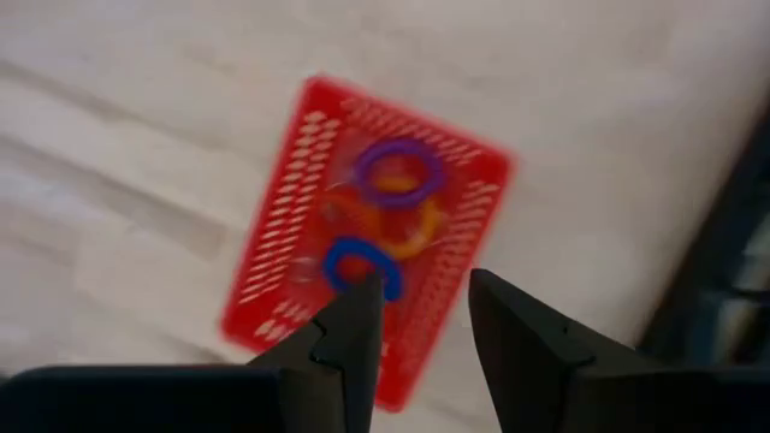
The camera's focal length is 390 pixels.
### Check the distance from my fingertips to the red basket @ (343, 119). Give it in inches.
The gap is 5.9 in.

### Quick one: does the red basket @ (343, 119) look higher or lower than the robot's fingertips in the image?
The red basket @ (343, 119) is higher in the image.

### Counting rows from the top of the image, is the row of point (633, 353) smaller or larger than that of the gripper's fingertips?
The row number is larger for point (633, 353).

